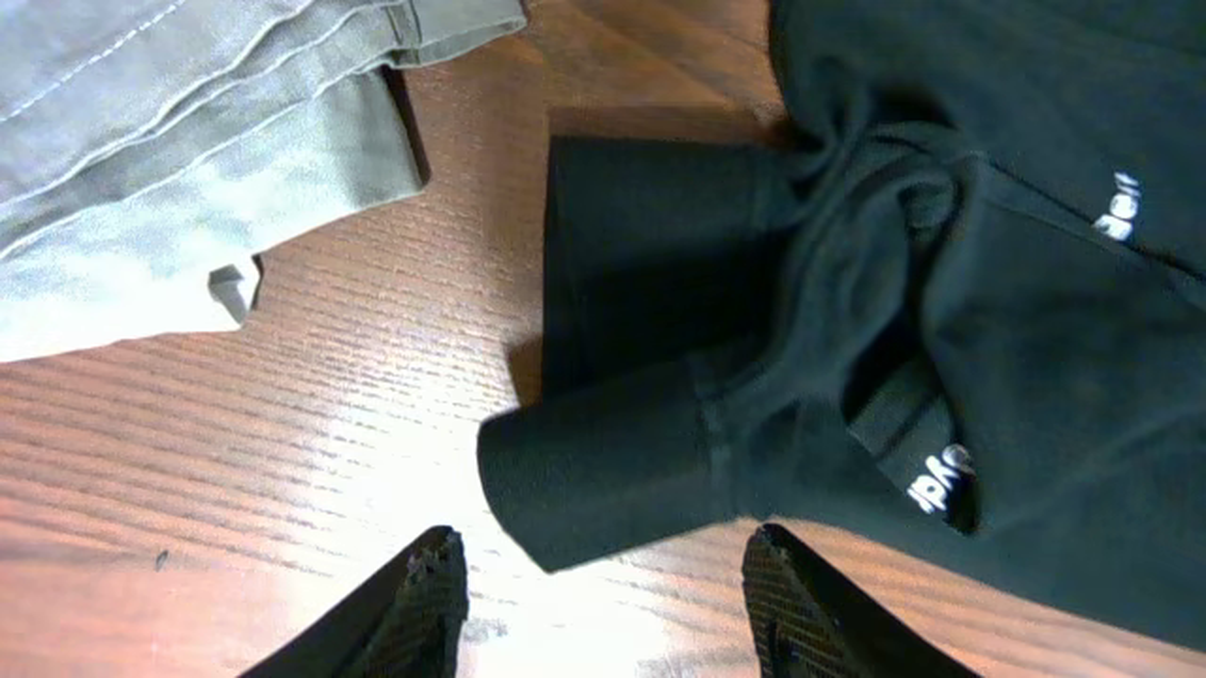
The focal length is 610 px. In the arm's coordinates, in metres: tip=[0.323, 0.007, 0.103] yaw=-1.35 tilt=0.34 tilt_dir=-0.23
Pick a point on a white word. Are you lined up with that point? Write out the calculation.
White word: pixel (1112, 225)
Spot straight below the gripper: (559, 415)
Offset right in the picture ≈ 0.186 m
Offset up in the picture ≈ 0.057 m
Picture right, in the arm's axes = (cos(yaw), sin(yaw)) = (cos(-1.35), sin(-1.35)) = (0.219, -0.976)
Picture up, in the arm's axes = (-sin(yaw), cos(yaw)) = (0.976, 0.219)
Move = offset right × picture right + offset up × picture up = 0.186 × (0.219, -0.976) + 0.057 × (0.976, 0.219) = (0.096, -0.169) m
Goal = tip + move = (0.323, 0.007) + (0.096, -0.169) = (0.419, -0.162) m
Distance to move = √(0.096² + (-0.169)²) = 0.194 m
Lined up (within 0.02 m)? 0.194 ≥ 0.02, so no
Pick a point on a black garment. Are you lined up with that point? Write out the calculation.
Black garment: pixel (852, 302)
Spot straight below the gripper: (559, 415)
Offset right in the picture ≈ 0.090 m
Offset up in the picture ≈ 0.032 m
Picture right, in the arm's axes = (cos(yaw), sin(yaw)) = (cos(-1.35), sin(-1.35)) = (0.219, -0.976)
Picture up, in the arm's axes = (-sin(yaw), cos(yaw)) = (0.976, 0.219)
Move = offset right × picture right + offset up × picture up = 0.090 × (0.219, -0.976) + 0.032 × (0.976, 0.219) = (0.051, -0.081) m
Goal = tip + move = (0.323, 0.007) + (0.051, -0.081) = (0.374, -0.074) m
Distance to move = √(0.051² + (-0.081)²) = 0.096 m
Lined up (within 0.02 m)? 0.096 ≥ 0.02, so no
